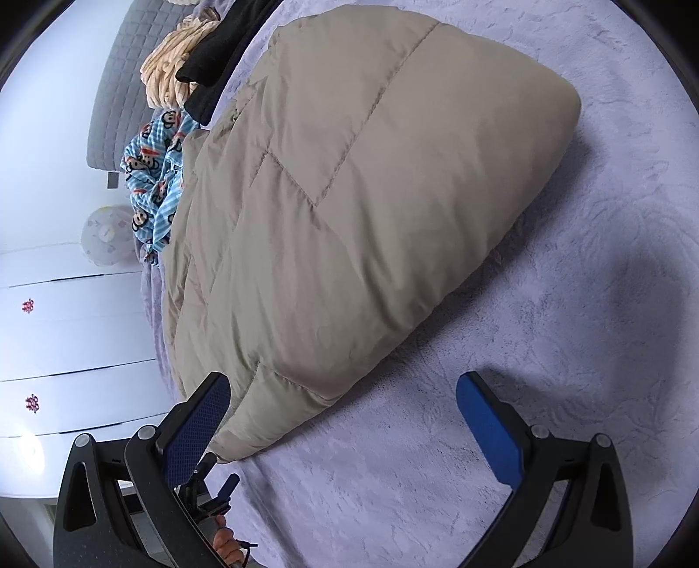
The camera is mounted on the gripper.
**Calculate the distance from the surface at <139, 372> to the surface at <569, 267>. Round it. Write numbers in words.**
One hundred ninety-eight centimetres.

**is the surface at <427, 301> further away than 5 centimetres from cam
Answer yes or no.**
Yes.

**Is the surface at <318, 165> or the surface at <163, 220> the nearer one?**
The surface at <318, 165>.

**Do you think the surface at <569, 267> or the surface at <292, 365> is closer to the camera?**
The surface at <569, 267>.

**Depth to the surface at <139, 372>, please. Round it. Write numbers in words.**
One hundred thirty-six centimetres.

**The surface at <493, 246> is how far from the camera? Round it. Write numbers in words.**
Eight centimetres.

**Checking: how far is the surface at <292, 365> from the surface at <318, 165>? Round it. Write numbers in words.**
Nine centimetres.

